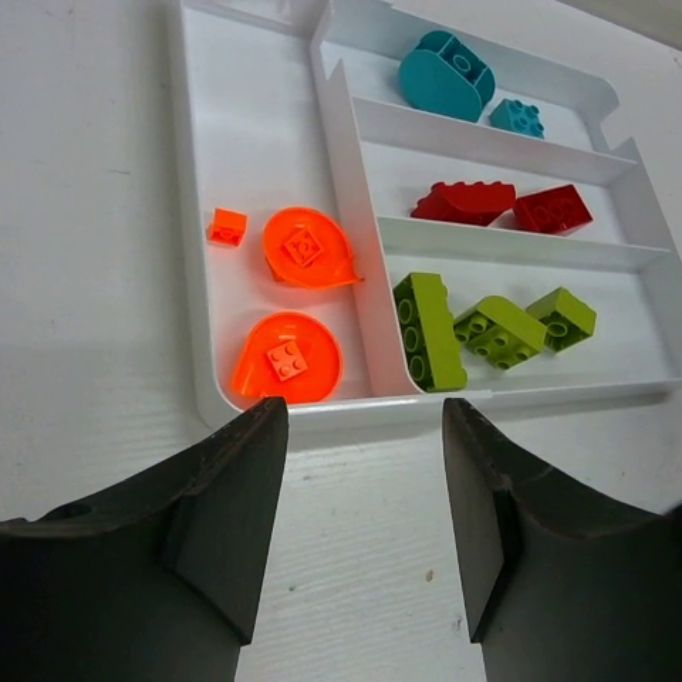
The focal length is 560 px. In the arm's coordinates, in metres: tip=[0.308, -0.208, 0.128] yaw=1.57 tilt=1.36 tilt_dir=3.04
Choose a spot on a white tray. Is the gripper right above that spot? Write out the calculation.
White tray: pixel (294, 117)
Where the gripper would land: (260, 492)
Offset right in the picture ≈ -0.004 m
Offset up in the picture ≈ 0.221 m
Picture right, in the arm's axes = (cos(yaw), sin(yaw)) = (cos(1.57), sin(1.57)) = (0.001, 1.000)
Picture up, in the arm's axes = (-sin(yaw), cos(yaw)) = (-1.000, 0.001)
Move = offset right × picture right + offset up × picture up = -0.004 × (0.001, 1.000) + 0.221 × (-1.000, 0.001) = (-0.221, -0.004) m
New position = tip + move = (0.308, -0.208) + (-0.221, -0.004) = (0.087, -0.212) m
Length of the move = √((-0.221)² + (-0.004)²) = 0.221 m
Lined up (within 0.02 m)? 0.221 ≥ 0.02, so no
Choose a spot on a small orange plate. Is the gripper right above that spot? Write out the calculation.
Small orange plate: pixel (291, 358)
Where the gripper would land: (260, 492)
Offset right in the picture ≈ 0.004 m
Offset up in the picture ≈ 0.059 m
Picture right, in the arm's axes = (cos(yaw), sin(yaw)) = (cos(1.57), sin(1.57)) = (0.001, 1.000)
Picture up, in the arm's axes = (-sin(yaw), cos(yaw)) = (-1.000, 0.001)
Move = offset right × picture right + offset up × picture up = 0.004 × (0.001, 1.000) + 0.059 × (-1.000, 0.001) = (-0.059, 0.004) m
New position = tip + move = (0.308, -0.208) + (-0.059, 0.004) = (0.249, -0.204) m
Length of the move = √((-0.059)² + 0.004²) = 0.059 m
Lined up (within 0.02 m)? 0.059 ≥ 0.02, so no
